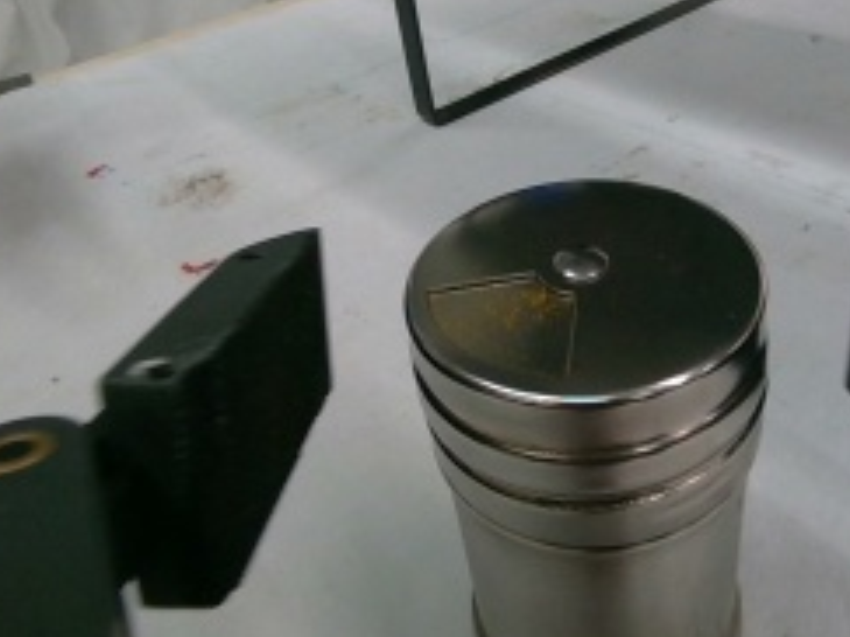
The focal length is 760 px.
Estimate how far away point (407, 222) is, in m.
0.24
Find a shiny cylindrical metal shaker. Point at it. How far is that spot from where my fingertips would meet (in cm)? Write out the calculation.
Where the fingertips would meet: pixel (581, 276), depth ≈ 11.2 cm
Shiny cylindrical metal shaker: pixel (585, 288), depth ≈ 8.1 cm
Forward = object depth - fingertip depth = 8.1 - 11.2 = -3.1 cm
Right of the fingertips ≈ -0.2 cm
Down from the fingertips ≈ -0.1 cm
Distance = sqrt(forward^2 + right^2 + down^2) = sqrt((-3.1)^2 + (-0.2)^2 + (-0.1)^2) = 3.1 cm
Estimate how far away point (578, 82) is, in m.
0.32
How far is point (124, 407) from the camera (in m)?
0.06
